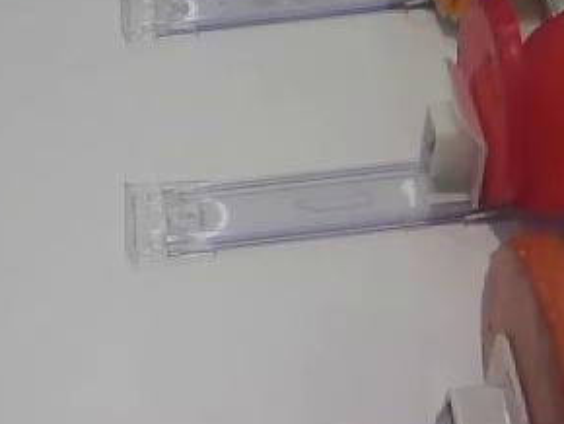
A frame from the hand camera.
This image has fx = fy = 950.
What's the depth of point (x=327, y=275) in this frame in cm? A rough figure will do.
38

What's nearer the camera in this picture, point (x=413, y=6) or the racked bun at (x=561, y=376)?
racked bun at (x=561, y=376)

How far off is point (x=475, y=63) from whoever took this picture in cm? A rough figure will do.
37

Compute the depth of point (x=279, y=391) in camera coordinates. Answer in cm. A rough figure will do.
35

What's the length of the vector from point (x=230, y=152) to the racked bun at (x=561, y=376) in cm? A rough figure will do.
22

